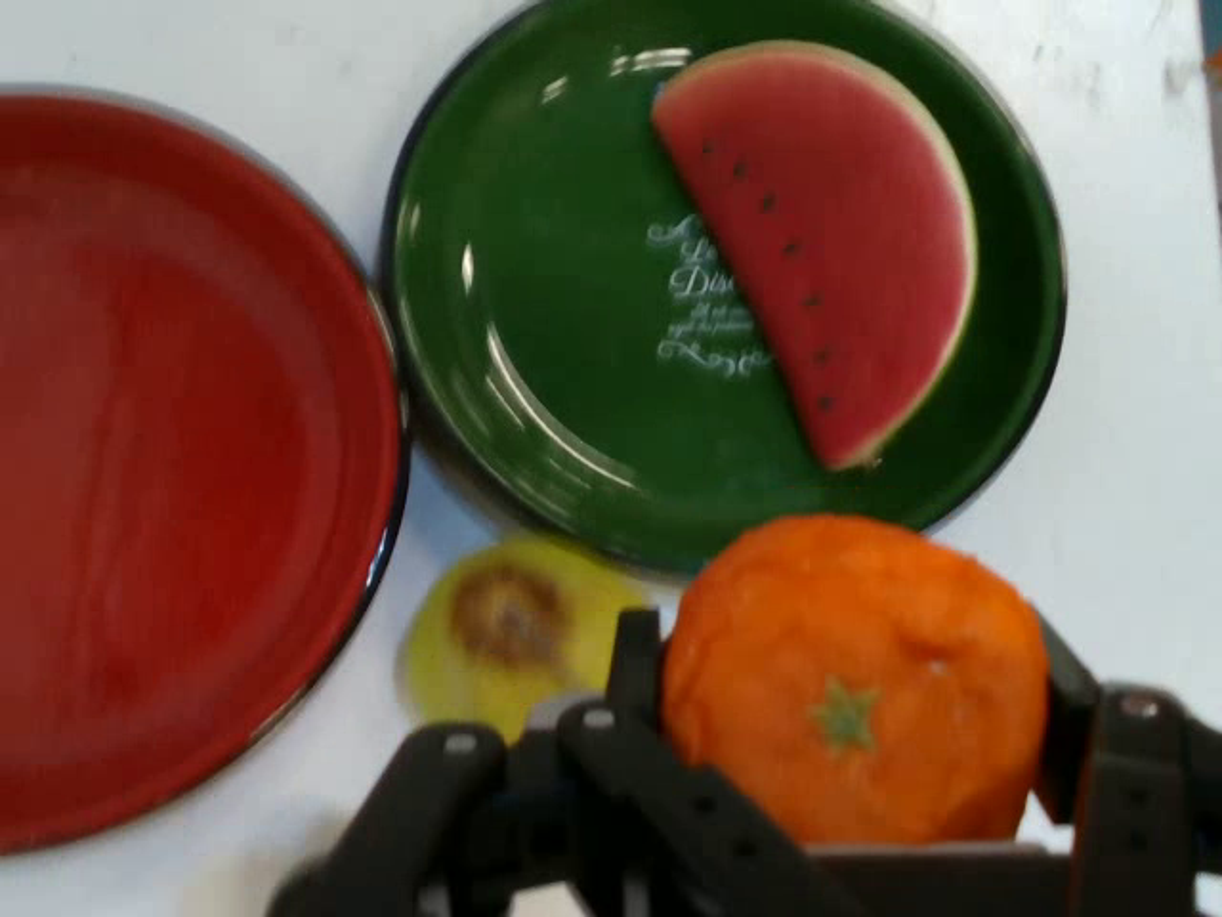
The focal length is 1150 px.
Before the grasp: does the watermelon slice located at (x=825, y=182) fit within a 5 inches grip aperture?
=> yes
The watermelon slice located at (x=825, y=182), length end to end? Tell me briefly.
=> Maybe 5.2 inches.
